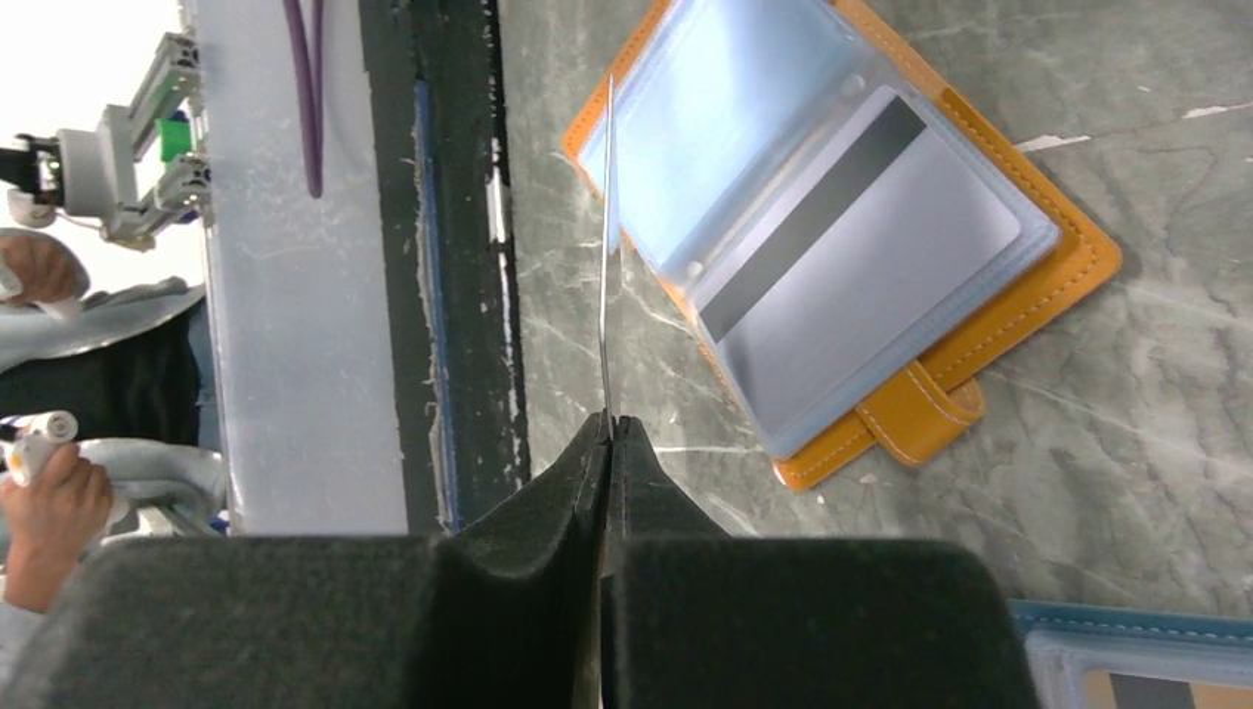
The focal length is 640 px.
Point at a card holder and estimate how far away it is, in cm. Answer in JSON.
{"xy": [863, 247], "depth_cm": 16.6}
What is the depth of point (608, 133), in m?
0.228
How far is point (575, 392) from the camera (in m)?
0.272
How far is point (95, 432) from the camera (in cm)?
88.3
